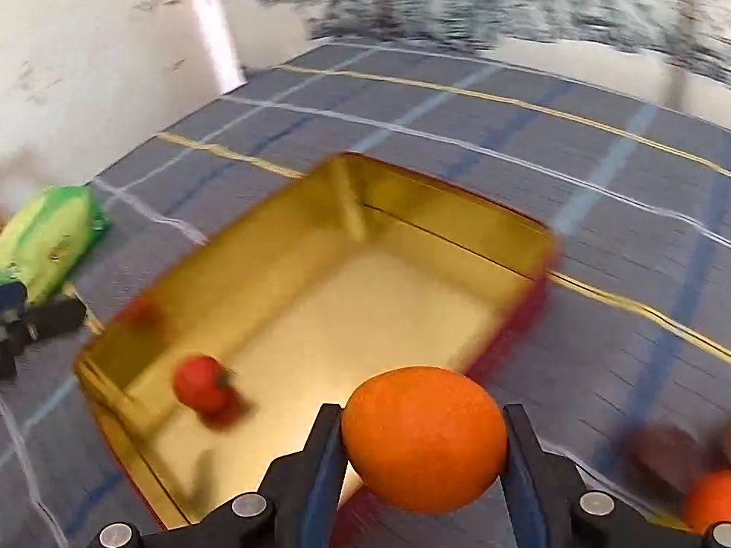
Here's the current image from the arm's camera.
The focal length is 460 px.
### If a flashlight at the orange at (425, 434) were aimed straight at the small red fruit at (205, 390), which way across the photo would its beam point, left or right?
Left.

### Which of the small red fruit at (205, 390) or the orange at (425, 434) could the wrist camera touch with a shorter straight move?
The orange.

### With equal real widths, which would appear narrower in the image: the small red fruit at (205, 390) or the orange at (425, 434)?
The small red fruit.

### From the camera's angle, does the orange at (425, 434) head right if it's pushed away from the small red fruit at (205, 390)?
Yes.

